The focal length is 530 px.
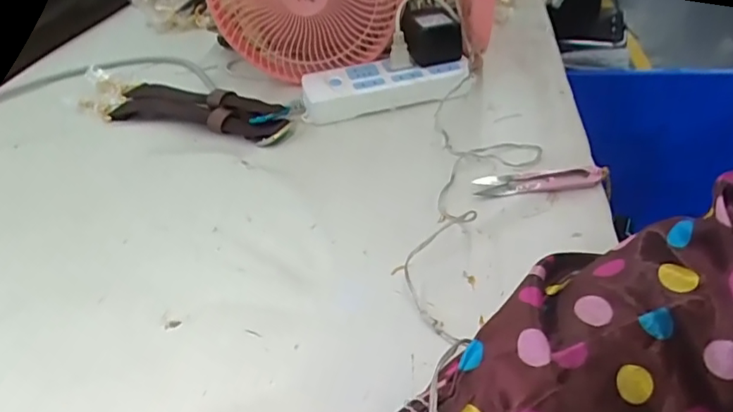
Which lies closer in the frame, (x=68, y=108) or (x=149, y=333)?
(x=149, y=333)

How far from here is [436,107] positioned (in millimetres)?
586

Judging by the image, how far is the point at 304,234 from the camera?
0.428 m

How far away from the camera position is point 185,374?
1.101ft

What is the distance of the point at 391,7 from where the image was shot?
0.637 meters

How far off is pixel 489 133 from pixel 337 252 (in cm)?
21.6

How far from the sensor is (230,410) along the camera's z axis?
314 millimetres

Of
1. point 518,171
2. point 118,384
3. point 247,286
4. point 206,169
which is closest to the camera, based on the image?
point 118,384

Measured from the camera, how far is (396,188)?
1.489 ft

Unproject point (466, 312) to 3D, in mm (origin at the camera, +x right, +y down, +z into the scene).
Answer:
(67, 72, 357)

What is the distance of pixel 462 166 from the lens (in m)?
0.481

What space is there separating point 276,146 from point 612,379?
38.8 centimetres

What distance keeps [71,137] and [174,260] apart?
10.26 inches

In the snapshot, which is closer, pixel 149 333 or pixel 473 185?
pixel 149 333

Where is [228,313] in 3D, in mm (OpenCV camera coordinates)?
(-97, 75, 373)

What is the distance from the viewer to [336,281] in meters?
0.385

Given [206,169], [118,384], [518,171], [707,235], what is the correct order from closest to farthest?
[707,235] → [118,384] → [518,171] → [206,169]

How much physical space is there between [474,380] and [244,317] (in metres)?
0.191

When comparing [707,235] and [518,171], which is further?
[518,171]

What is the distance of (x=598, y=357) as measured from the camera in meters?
0.242

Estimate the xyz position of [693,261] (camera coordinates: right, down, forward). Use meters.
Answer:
(0.162, 0.027, 0.264)

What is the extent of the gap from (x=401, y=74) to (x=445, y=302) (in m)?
0.323

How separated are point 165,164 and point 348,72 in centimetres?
23.1
